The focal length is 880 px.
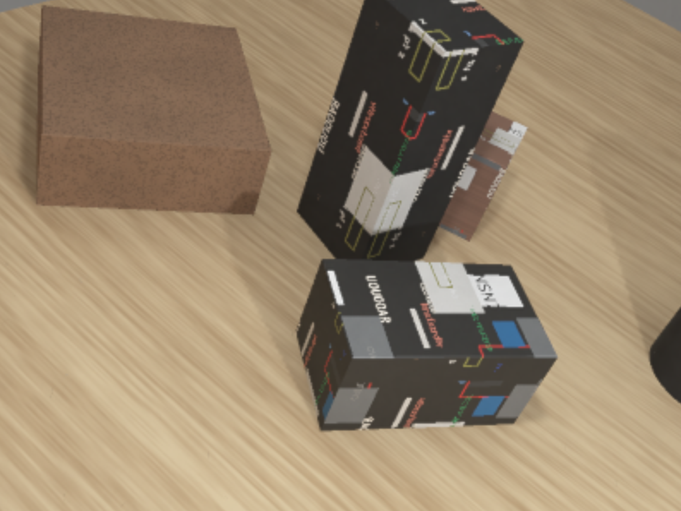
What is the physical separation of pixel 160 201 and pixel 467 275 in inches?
8.66

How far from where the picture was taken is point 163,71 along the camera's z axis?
63.9 cm

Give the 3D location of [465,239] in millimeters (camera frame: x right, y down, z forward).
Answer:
(98, -13, 691)

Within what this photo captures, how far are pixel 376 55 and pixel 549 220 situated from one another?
0.877 feet

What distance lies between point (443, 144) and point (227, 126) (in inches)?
6.03

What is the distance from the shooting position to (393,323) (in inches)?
19.85

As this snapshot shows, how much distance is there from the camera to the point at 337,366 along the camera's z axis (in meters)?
0.50

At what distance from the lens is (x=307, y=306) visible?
21.66 inches

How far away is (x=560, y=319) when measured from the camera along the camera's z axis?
2.147 ft

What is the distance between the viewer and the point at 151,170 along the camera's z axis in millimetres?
593

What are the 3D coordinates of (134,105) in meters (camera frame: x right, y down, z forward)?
(-0.141, -0.103, 0.599)

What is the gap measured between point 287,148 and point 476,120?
197 mm

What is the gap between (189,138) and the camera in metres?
0.59

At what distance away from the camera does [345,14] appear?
0.92m

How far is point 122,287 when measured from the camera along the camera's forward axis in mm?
560

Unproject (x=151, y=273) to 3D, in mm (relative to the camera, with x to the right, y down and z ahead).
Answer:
(-124, 12, 575)
